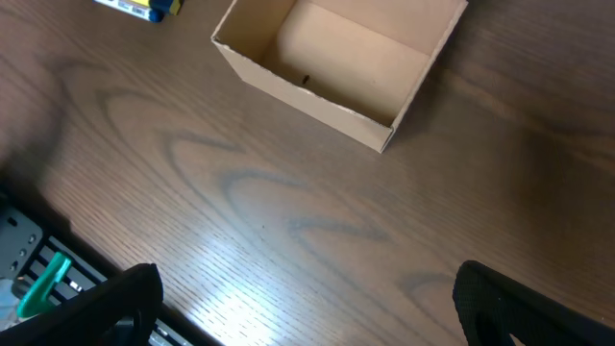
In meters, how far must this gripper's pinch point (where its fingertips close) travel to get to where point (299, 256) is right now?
0.263

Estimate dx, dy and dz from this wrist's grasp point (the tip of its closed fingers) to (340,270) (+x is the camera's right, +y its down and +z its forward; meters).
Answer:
(0.040, 0.074, 0.248)

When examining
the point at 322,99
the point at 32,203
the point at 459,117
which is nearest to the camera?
the point at 322,99

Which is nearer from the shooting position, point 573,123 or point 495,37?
point 573,123

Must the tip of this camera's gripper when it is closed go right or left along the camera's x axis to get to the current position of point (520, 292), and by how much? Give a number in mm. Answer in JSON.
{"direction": "right", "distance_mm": 51}

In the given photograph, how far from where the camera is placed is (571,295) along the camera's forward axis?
0.312 m

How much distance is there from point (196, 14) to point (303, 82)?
17.5cm

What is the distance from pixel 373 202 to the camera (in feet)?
1.145

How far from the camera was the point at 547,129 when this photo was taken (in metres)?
0.337

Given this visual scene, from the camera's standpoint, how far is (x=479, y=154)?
34.2cm

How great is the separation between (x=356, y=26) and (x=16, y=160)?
47.7 centimetres

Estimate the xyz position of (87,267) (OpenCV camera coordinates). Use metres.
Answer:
(-0.253, 0.112, 0.360)

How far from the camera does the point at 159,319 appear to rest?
1.119 ft

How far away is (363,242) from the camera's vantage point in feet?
1.129

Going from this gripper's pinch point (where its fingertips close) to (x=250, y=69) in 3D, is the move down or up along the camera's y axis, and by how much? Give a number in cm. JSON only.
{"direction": "up", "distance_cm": 13.8}

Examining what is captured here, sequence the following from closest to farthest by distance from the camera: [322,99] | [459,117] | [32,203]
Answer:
1. [322,99]
2. [459,117]
3. [32,203]

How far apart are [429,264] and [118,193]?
1.237 feet

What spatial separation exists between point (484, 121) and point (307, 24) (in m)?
0.240

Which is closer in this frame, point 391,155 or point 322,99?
point 322,99

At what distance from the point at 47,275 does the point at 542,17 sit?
637mm

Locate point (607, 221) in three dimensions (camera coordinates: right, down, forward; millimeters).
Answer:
(311, 51, 317)

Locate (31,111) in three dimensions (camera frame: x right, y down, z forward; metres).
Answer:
(-0.372, -0.081, 0.420)

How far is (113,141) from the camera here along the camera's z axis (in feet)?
1.307

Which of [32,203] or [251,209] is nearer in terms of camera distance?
[251,209]

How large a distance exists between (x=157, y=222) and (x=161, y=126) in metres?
0.120

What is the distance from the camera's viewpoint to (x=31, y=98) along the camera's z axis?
1.388ft

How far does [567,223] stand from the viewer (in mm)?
322
